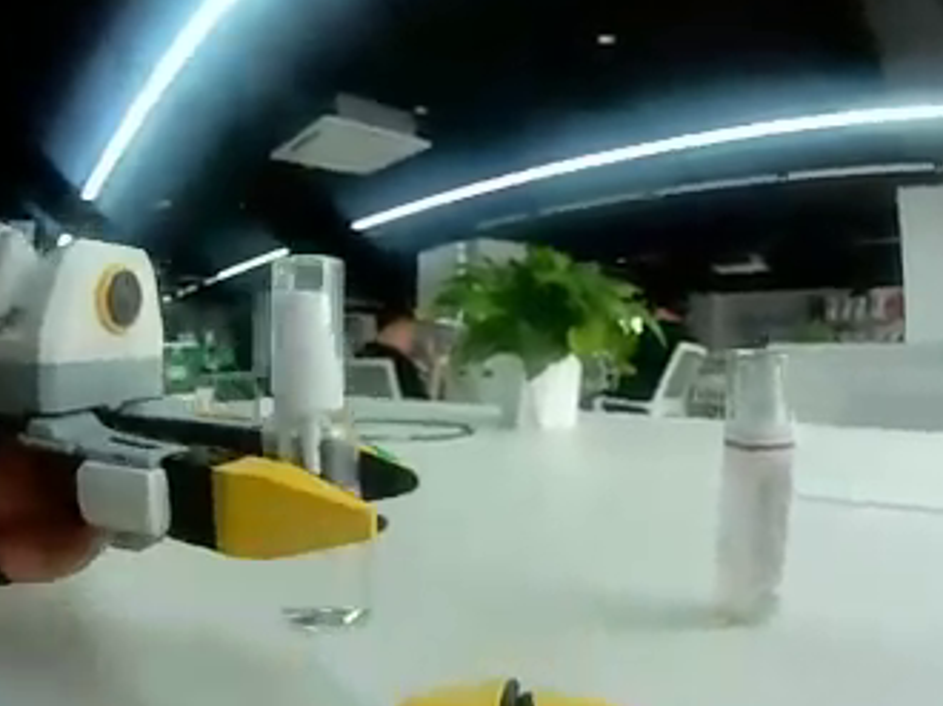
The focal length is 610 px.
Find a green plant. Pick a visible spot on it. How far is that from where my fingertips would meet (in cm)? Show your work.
Where the fingertips would meet: at (589, 646), depth ~ 12.8 cm
Green plant: at (535, 307), depth ~ 95.7 cm
Ahead = object depth - fingertip depth = 95.7 - 12.8 = 82.9 cm
Right of the fingertips ~ -1.7 cm
Down from the fingertips ~ -19.7 cm
Distance = sqrt(ahead**2 + right**2 + down**2) = sqrt(82.9**2 + (-1.7)**2 + (-19.7)**2) = 85.2 cm
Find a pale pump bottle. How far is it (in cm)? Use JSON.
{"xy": [758, 427], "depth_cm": 24.9}
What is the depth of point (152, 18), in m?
2.267
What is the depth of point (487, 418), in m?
1.236
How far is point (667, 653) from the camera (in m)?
0.230
